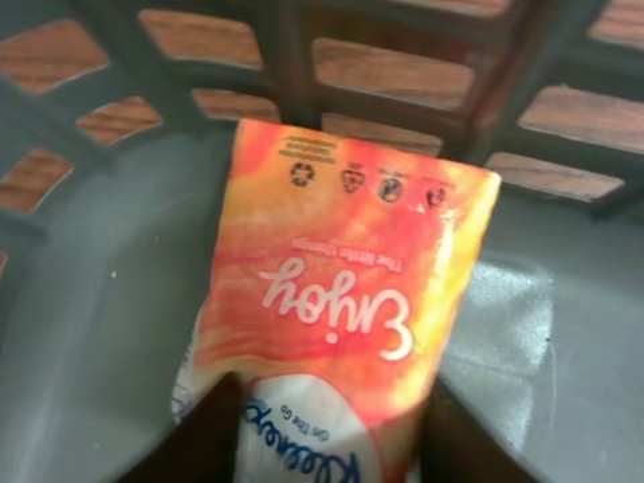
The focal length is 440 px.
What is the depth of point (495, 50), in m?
0.058
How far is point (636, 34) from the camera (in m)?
0.144
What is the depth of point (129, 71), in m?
0.084
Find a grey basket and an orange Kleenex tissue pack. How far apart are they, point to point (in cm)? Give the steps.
Grey basket: at (597, 360), depth: about 10.9 cm
Orange Kleenex tissue pack: at (356, 216), depth: about 7.7 cm
Difference across the image: about 7.2 cm
Depth difference = 10.9 - 7.7 = 3.2 cm
Total distance = sqrt(difference across the image^2 + depth difference^2) = sqrt(7.2^2 + 3.2^2) = 7.9 cm
